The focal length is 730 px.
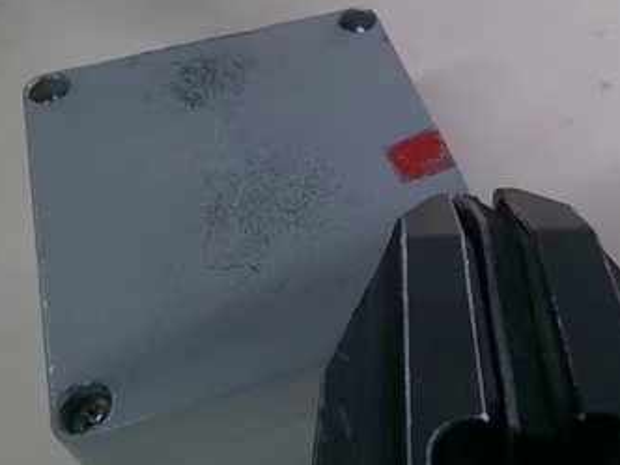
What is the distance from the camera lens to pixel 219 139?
133 mm

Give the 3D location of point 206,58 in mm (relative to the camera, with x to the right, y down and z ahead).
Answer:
(-20, -34, 146)

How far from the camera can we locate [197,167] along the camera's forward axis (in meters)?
0.13

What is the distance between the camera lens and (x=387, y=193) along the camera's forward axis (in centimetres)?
12.3

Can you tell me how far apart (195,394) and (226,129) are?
0.05 meters

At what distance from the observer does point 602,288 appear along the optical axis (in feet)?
0.22

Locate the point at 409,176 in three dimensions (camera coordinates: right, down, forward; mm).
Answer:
(17, -10, 124)

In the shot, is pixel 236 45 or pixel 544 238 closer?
pixel 544 238

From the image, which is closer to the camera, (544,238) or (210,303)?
(544,238)

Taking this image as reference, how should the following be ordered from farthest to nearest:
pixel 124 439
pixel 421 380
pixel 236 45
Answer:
pixel 236 45, pixel 124 439, pixel 421 380

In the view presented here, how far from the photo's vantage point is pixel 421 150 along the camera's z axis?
12.8 cm

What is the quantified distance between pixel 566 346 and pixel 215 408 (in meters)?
0.06

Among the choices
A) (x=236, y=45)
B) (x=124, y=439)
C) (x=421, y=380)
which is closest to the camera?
(x=421, y=380)

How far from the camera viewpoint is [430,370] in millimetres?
61

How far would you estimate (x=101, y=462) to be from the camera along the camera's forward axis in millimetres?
110

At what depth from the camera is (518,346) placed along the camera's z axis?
0.06 m

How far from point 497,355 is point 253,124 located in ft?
0.27

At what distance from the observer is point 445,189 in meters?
0.12

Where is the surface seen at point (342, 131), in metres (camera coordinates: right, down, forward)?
(0.006, -0.018, 0.132)

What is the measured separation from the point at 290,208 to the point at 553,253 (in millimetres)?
59

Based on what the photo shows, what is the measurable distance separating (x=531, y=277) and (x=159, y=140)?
0.08 metres

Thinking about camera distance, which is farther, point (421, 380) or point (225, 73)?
point (225, 73)
